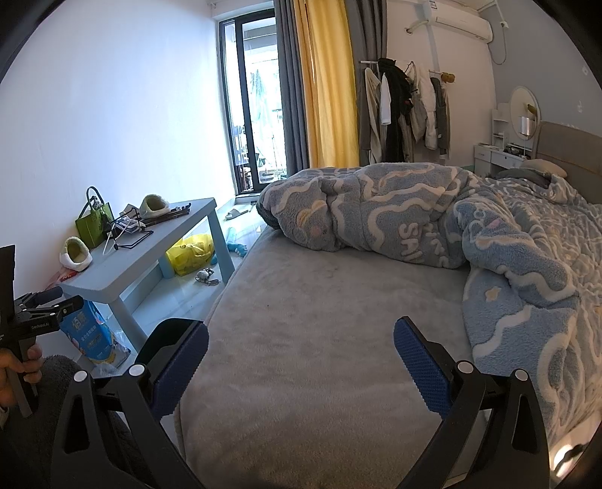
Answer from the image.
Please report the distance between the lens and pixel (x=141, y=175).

Approx. 1.09 m.

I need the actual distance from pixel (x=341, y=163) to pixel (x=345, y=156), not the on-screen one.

Approx. 0.08 m.

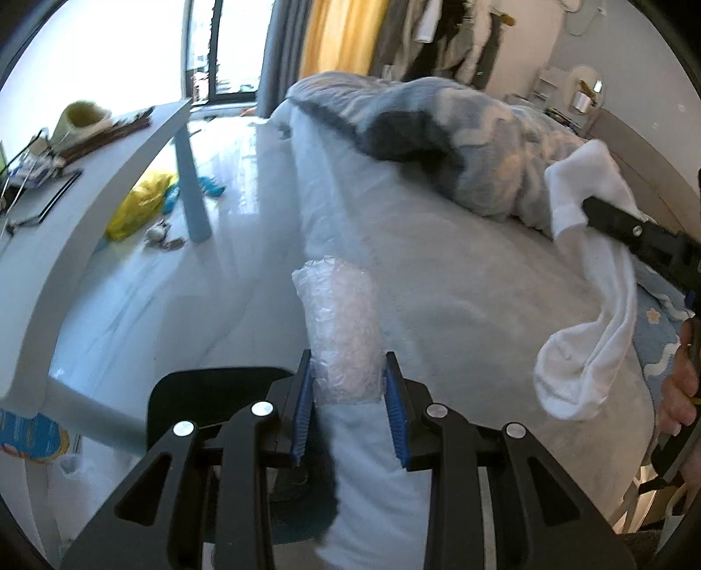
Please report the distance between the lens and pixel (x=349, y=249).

Approx. 0.30 m.

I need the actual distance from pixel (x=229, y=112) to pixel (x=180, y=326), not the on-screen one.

Approx. 1.76 m.

